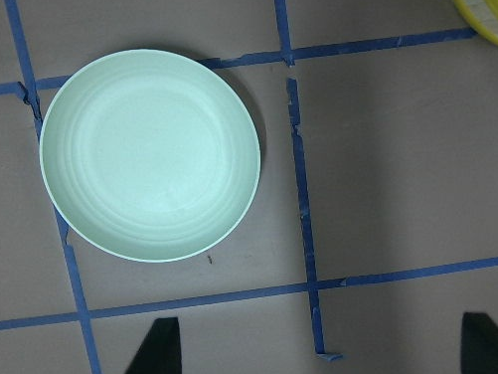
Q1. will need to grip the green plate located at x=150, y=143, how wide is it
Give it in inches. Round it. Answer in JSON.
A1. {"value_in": 8}

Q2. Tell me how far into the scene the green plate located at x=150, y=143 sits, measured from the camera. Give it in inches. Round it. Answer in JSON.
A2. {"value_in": 17}

